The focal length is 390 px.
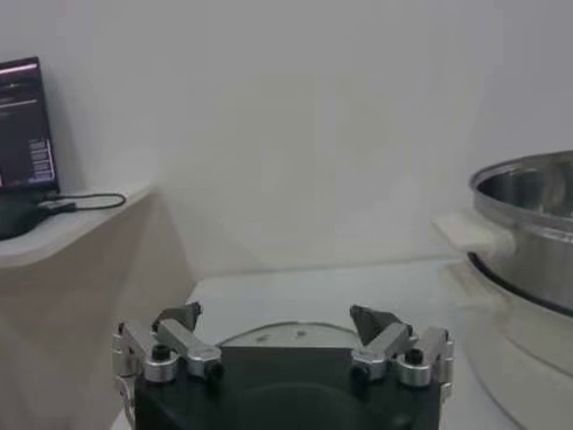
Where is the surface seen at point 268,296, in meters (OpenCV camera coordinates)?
(-0.031, 0.139, 0.660)

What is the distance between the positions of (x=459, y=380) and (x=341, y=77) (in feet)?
1.560

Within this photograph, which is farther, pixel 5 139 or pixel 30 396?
pixel 30 396

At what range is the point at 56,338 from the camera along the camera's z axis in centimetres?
85.4

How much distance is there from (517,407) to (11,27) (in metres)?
0.938

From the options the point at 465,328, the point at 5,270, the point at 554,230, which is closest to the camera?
the point at 554,230

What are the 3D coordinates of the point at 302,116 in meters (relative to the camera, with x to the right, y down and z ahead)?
(0.027, -0.171, 0.671)

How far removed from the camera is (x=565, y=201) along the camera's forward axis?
1.482 ft

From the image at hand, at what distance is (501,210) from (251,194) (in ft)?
1.511

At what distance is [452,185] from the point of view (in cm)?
68.3

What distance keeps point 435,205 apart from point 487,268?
34.5 centimetres

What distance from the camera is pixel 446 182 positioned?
0.683 meters

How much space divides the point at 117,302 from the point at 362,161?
0.590 m

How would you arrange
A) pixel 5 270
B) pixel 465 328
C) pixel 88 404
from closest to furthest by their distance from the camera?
pixel 465 328 → pixel 5 270 → pixel 88 404

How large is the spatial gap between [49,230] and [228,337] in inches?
11.18

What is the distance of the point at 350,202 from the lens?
70.6 centimetres

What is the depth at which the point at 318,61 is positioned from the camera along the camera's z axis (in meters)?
0.646

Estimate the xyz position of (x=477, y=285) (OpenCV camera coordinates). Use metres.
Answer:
(0.180, 0.067, 0.373)

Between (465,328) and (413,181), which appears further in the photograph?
(413,181)

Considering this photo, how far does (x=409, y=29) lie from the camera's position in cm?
62.3

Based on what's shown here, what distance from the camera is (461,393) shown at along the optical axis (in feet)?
1.375

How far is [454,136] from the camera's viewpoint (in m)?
0.662

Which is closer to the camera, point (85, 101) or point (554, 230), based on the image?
point (554, 230)
